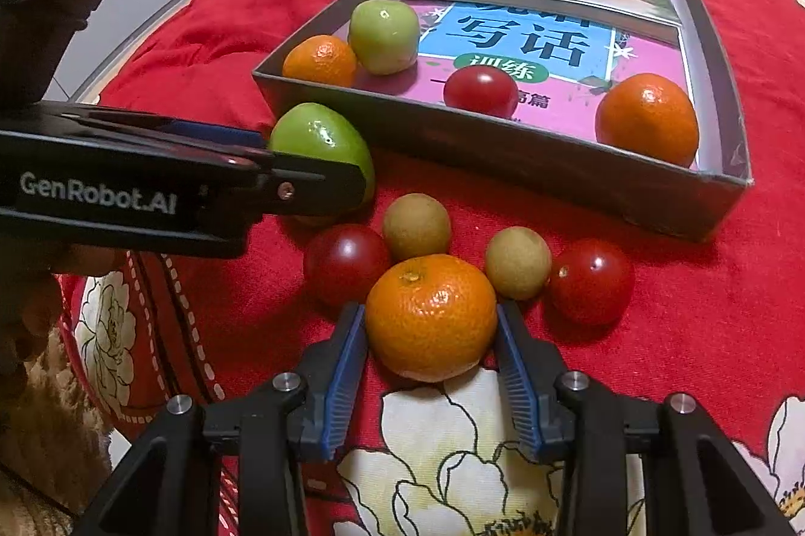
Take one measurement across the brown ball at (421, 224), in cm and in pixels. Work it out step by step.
Actual size ≈ 2.4 cm
Edges: (382, 232), (449, 219)
Size in pixels = √((449 - 382)² + (232 - 219)²) = 68 px
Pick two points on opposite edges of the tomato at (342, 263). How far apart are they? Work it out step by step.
Actual size ≈ 3.1 cm
Edges: (317, 297), (370, 228)
Size in pixels = √((370 - 317)² + (297 - 228)²) = 87 px
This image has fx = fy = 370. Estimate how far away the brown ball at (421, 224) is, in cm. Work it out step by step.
Distance from the camera = focal length · actual size / size in pixels = 370 · 2.4 / 68 = 13.1 cm
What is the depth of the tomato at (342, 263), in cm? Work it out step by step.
Distance from the camera = focal length · actual size / size in pixels = 370 · 3.1 / 87 = 13.2 cm
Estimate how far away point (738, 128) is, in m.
0.106
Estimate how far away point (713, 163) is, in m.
0.124
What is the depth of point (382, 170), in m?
0.157
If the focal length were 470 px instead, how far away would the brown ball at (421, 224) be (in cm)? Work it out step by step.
Distance from the camera = focal length · actual size / size in pixels = 470 · 2.4 / 68 = 16.6 cm
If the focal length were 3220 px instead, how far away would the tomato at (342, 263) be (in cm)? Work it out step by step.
Distance from the camera = focal length · actual size / size in pixels = 3220 · 3.1 / 87 = 114.7 cm
